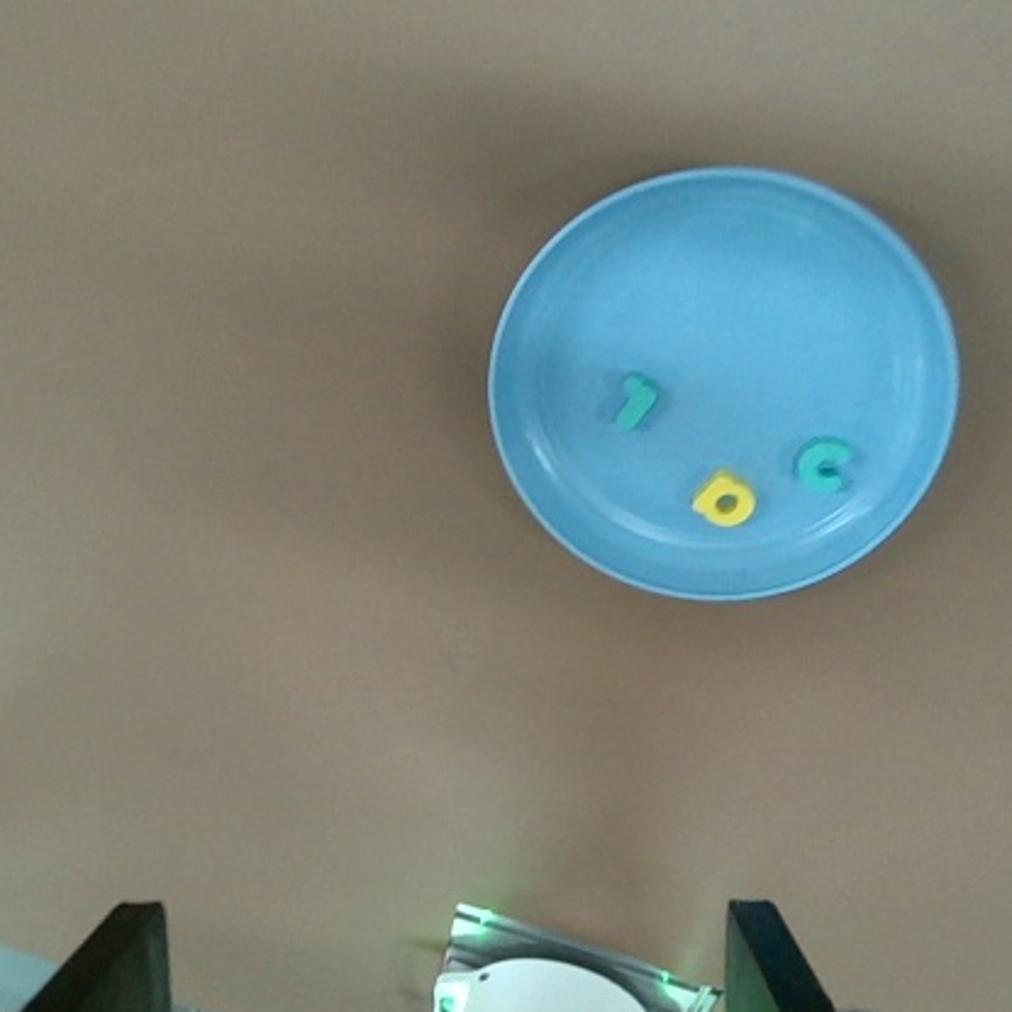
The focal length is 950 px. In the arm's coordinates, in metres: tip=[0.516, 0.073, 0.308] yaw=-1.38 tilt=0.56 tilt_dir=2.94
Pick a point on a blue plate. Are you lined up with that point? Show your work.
Blue plate: pixel (727, 352)
Spot straight below the gripper: (649, 313)
Offset right in the picture ≈ 0.036 m
Offset up in the picture ≈ -0.015 m
Picture right, in the arm's axes = (cos(yaw), sin(yaw)) = (cos(-1.38), sin(-1.38)) = (0.190, -0.982)
Picture up, in the arm's axes = (-sin(yaw), cos(yaw)) = (0.982, 0.190)
Move = offset right × picture right + offset up × picture up = 0.036 × (0.190, -0.982) + (-0.015) × (0.982, 0.190) = (-0.008, -0.038) m
Goal = tip + move = (0.516, 0.073) + (-0.008, -0.038) = (0.508, 0.035) m
Distance to move = √((-0.008)² + (-0.038)²) = 0.039 m
Lined up (within 0.02 m)? 0.039 ≥ 0.02, so no
